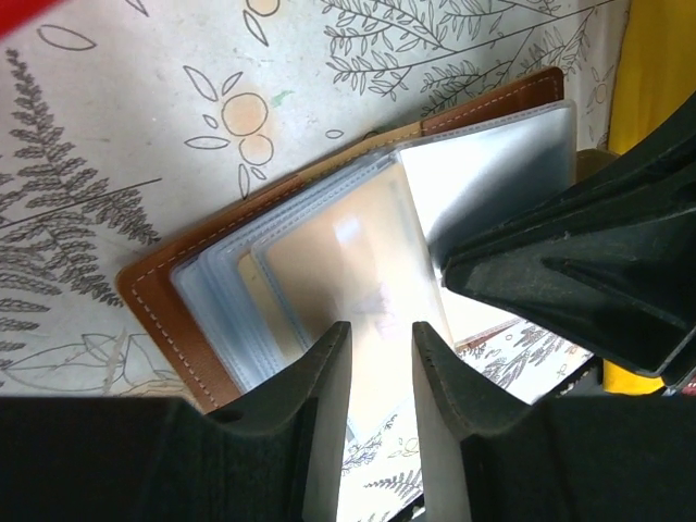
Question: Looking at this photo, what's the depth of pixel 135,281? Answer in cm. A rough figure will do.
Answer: 13 cm

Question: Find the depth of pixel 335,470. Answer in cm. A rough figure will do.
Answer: 11 cm

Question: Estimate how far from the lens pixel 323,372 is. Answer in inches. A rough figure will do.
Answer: 4 in

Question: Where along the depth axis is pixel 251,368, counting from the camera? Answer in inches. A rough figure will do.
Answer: 6 in

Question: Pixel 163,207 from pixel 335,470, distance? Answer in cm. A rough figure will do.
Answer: 8 cm

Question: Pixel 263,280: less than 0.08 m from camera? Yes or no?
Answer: No

